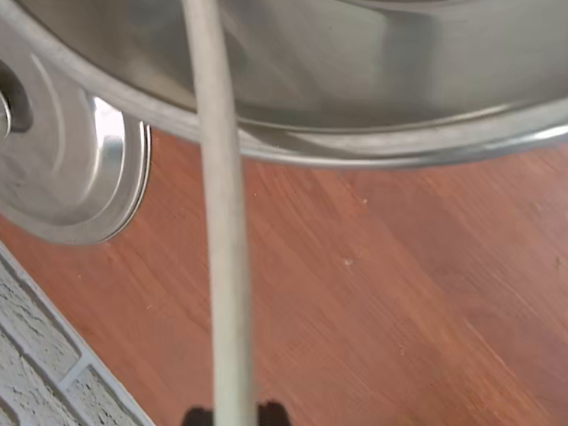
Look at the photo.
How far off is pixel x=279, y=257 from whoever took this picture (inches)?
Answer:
14 inches
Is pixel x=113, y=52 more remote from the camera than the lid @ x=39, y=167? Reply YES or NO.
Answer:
NO
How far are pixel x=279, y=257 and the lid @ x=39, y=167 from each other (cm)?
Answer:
21 centimetres
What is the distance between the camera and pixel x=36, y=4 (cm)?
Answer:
13 centimetres
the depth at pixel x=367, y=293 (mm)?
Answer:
351 millimetres
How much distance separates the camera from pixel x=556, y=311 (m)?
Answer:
0.30 metres
